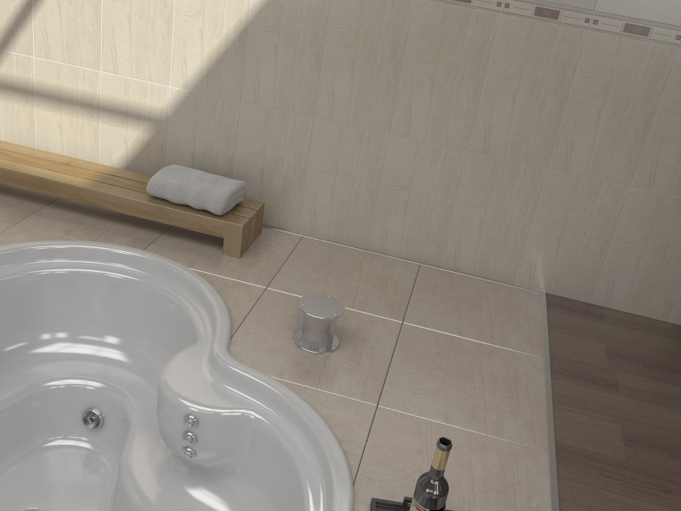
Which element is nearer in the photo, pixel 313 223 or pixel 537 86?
pixel 537 86

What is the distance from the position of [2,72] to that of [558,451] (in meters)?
2.64

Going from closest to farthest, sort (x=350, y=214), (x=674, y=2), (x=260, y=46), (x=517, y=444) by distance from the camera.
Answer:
(x=517, y=444) → (x=674, y=2) → (x=260, y=46) → (x=350, y=214)

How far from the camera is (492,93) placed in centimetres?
268

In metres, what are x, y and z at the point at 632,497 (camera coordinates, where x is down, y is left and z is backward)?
(0.63, -0.77, -1.94)

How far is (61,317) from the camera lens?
2.71 meters

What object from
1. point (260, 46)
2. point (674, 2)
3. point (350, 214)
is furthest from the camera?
point (350, 214)

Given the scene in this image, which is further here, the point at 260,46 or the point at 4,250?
the point at 260,46

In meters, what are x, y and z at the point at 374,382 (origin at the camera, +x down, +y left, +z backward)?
(0.38, -0.10, -2.22)

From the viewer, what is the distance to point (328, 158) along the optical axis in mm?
2921

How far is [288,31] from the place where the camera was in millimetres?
2755

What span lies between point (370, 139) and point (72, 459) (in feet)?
5.27

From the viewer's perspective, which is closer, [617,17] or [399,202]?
[617,17]

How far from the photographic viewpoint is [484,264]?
9.70 ft

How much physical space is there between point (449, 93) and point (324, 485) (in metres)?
1.52

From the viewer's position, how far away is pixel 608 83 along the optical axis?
8.47 feet

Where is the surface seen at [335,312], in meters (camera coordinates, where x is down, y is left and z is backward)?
(0.18, 0.02, -2.29)

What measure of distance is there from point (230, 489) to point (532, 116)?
1657 millimetres

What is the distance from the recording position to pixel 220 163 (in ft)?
9.96

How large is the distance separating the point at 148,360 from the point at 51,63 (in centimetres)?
131

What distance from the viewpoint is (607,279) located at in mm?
2868

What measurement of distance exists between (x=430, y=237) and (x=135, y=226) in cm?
117

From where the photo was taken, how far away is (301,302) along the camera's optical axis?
91.1 inches
